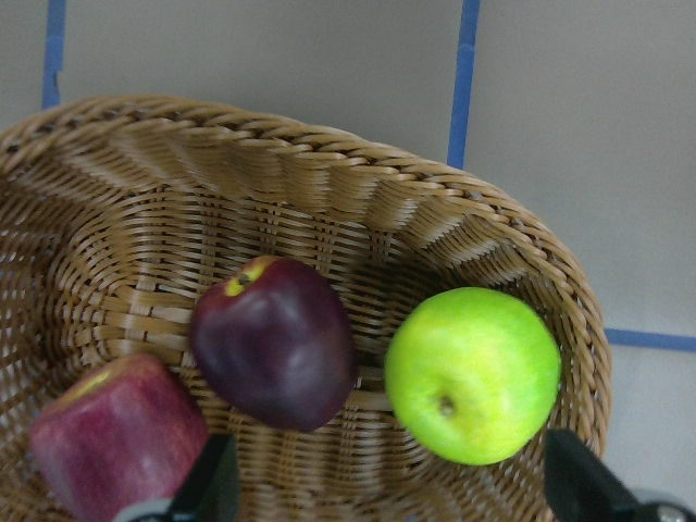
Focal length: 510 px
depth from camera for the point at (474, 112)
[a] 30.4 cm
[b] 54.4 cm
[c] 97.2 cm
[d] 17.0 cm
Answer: [a] 30.4 cm
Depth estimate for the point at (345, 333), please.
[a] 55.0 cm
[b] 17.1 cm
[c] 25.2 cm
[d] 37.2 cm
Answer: [c] 25.2 cm
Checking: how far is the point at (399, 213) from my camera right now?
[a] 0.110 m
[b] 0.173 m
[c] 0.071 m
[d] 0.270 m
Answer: [d] 0.270 m
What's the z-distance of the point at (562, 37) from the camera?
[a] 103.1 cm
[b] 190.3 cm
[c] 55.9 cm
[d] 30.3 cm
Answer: [d] 30.3 cm
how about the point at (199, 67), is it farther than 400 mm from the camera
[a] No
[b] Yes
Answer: [a] No
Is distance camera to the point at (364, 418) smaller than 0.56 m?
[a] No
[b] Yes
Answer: [b] Yes
